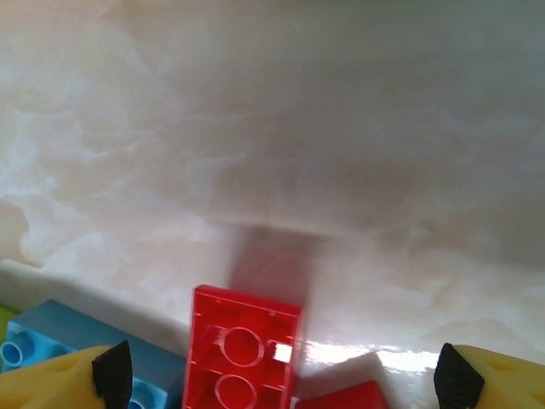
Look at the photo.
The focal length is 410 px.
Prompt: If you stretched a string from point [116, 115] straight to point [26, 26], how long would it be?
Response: A straight line from point [116, 115] to point [26, 26] would be 4.5 cm long.

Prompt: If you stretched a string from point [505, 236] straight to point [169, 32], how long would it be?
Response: A straight line from point [505, 236] to point [169, 32] would be 12.0 cm long.

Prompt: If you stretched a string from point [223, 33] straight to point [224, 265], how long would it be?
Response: A straight line from point [223, 33] to point [224, 265] would be 7.5 cm long.

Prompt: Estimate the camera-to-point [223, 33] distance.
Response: From where the picture was taken, point [223, 33] is about 12.7 cm away.

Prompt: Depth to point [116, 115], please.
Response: From the lens, point [116, 115] is about 14.0 cm away.

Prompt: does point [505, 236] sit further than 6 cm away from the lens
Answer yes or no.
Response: Yes.

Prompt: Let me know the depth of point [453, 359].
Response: Seen from the camera, point [453, 359] lies at a depth of 8.4 cm.

